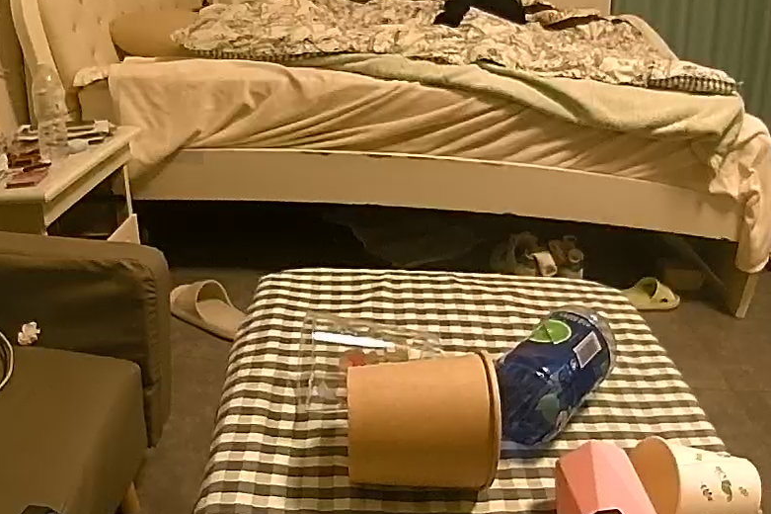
* **width of the brown paper cup at pixel (424, 419) in scene:** 0.086 m
* **farther of the bottle at pixel (550, 374) and the cluttered nightstand at pixel (89, 178):** The cluttered nightstand
* **viewer distance to the brown paper cup at pixel (424, 419):** 0.338 m
